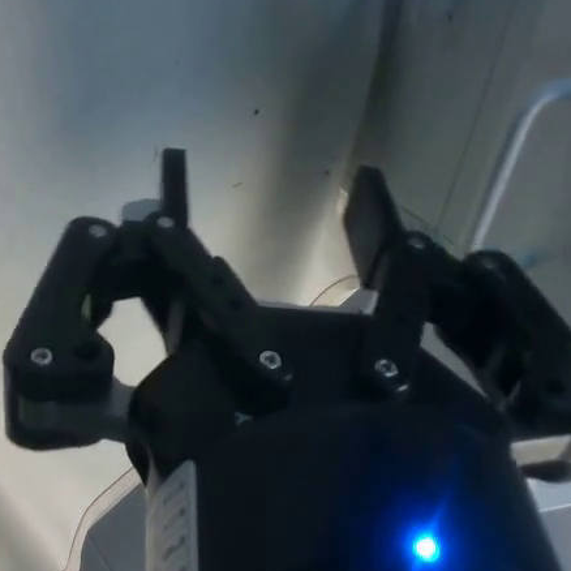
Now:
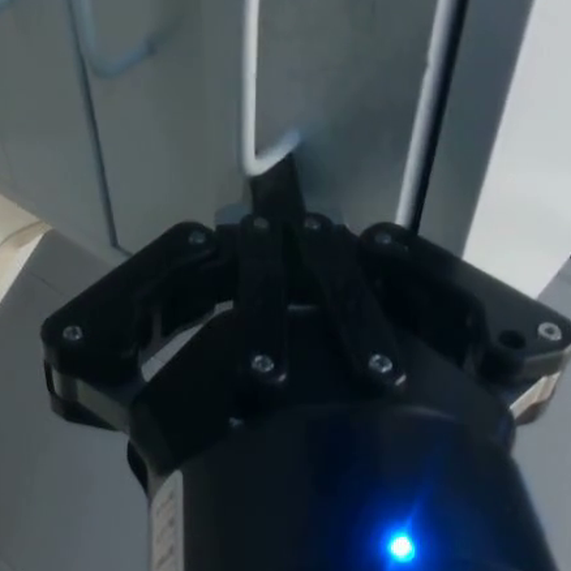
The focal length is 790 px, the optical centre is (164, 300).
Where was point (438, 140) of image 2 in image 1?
out of view
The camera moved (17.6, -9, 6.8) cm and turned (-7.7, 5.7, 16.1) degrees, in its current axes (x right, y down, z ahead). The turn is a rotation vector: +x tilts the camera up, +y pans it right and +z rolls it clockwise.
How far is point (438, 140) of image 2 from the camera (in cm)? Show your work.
In image 1: out of view, so can't triangulate
Depth by eye ≈ 21.6 cm
